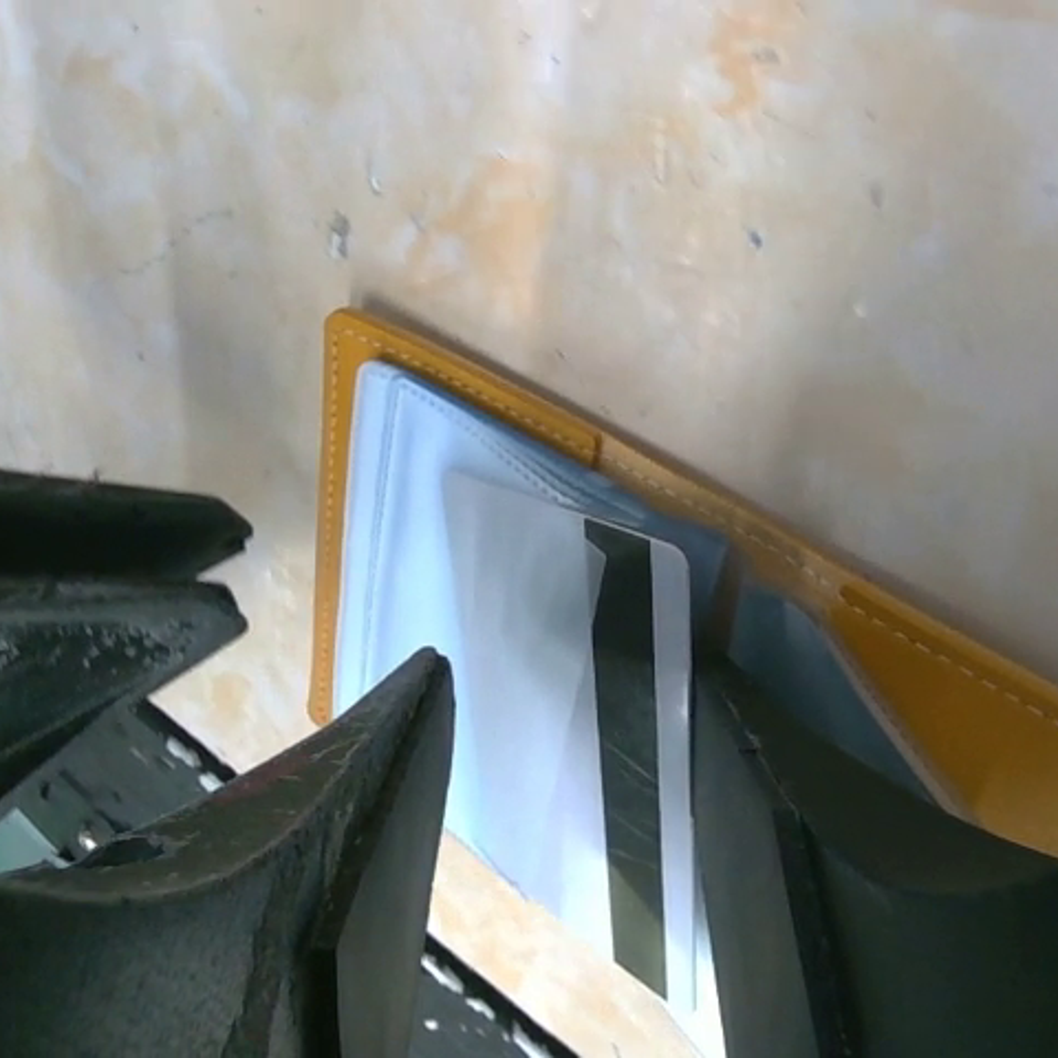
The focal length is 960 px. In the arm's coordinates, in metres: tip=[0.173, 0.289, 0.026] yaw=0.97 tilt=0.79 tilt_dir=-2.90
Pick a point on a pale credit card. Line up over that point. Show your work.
Pale credit card: pixel (545, 664)
Spot straight below the gripper: (583, 659)
Gap right in the picture ~ -0.008 m
Gap up in the picture ~ -0.004 m
Picture right, in the arm's axes = (cos(yaw), sin(yaw)) = (cos(0.97), sin(0.97)) = (0.565, 0.825)
Picture up, in the arm's axes = (-sin(yaw), cos(yaw)) = (-0.825, 0.565)
Move = gap right * picture right + gap up * picture up = -0.008 * (0.565, 0.825) + (-0.004) * (-0.825, 0.565) = (-0.001, -0.009) m
New position = tip + move = (0.173, 0.289) + (-0.001, -0.009) = (0.172, 0.280) m
Distance to move = sqrt((-0.001)**2 + (-0.009)**2) = 0.009 m
Lined up before moving (within 0.02 m)? 0.009 < 0.02, so yes
